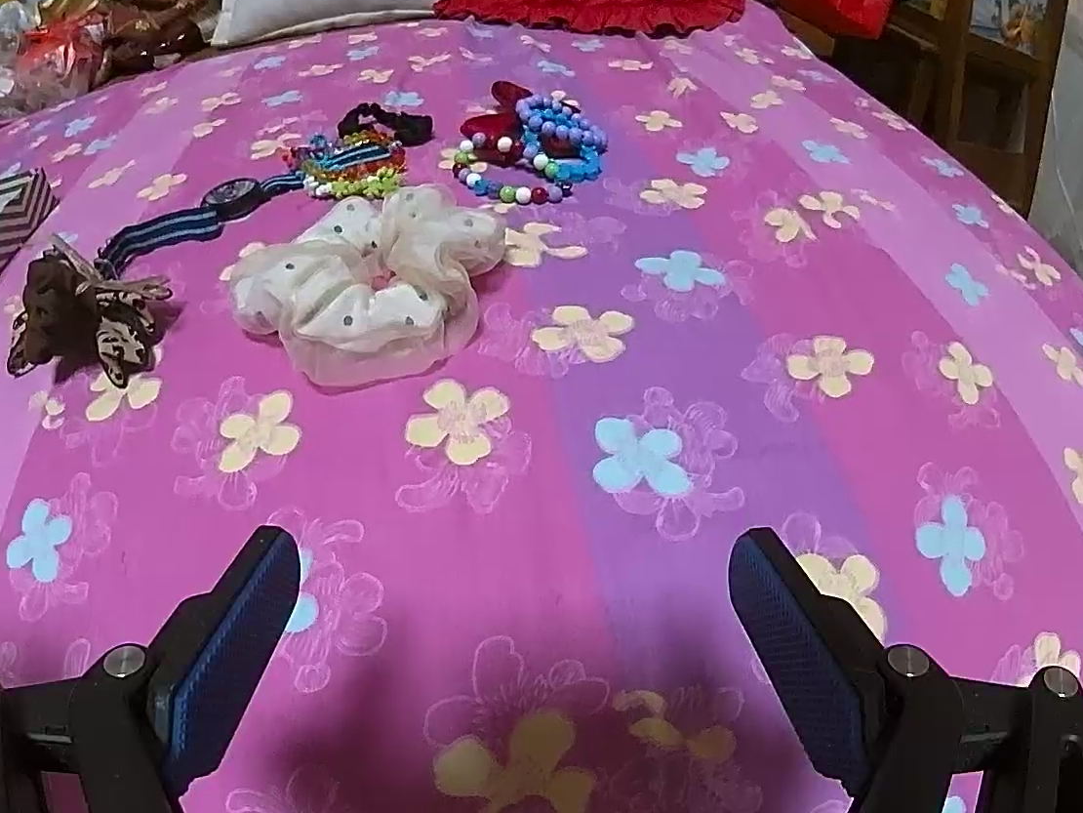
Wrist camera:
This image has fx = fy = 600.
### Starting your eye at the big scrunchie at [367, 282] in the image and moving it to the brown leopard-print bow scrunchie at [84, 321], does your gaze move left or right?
Left

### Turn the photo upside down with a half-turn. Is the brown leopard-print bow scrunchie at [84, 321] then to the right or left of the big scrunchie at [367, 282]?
Right

